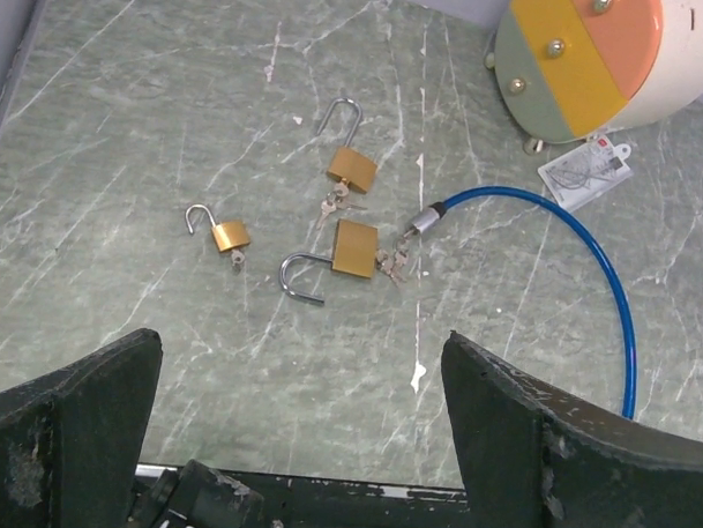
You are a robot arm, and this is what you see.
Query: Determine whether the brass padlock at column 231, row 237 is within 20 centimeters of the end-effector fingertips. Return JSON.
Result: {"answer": false}
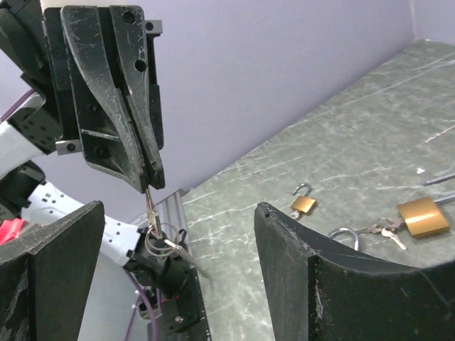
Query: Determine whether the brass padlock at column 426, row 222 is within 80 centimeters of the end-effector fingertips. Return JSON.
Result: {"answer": true}
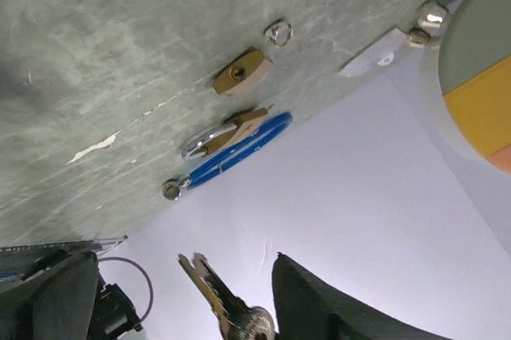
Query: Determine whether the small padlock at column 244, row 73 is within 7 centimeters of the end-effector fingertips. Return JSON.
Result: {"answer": false}
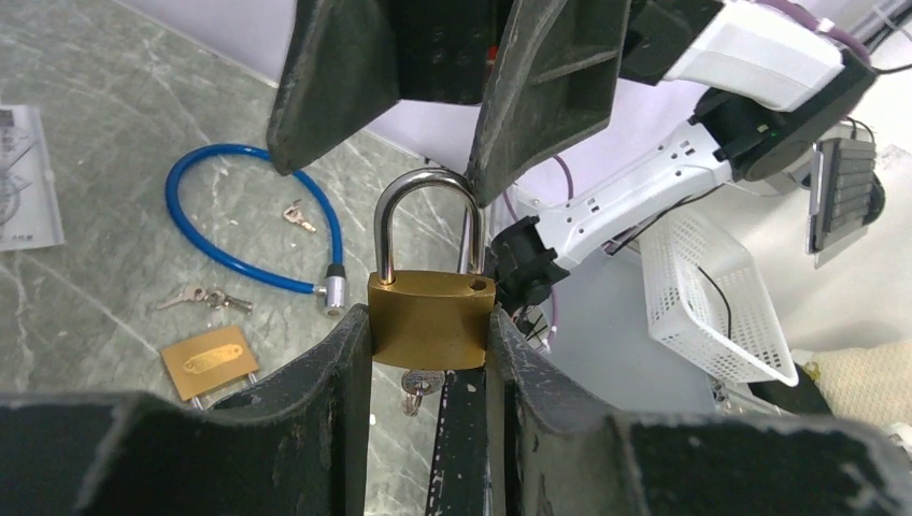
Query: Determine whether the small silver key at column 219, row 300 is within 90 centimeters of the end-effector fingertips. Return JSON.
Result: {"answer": true}
